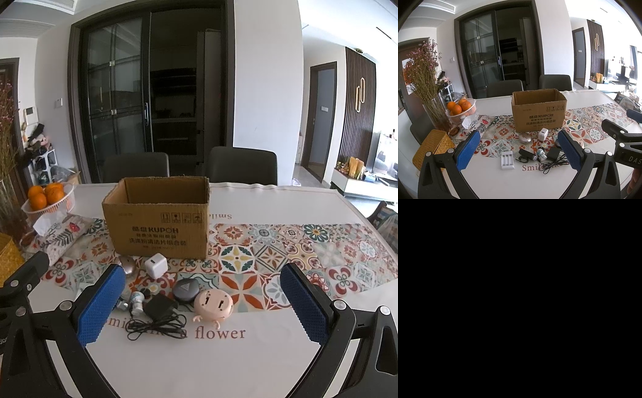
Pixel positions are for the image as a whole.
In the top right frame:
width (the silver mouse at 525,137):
57 millimetres
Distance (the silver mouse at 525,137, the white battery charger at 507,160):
120 millimetres
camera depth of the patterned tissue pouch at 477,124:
430 millimetres
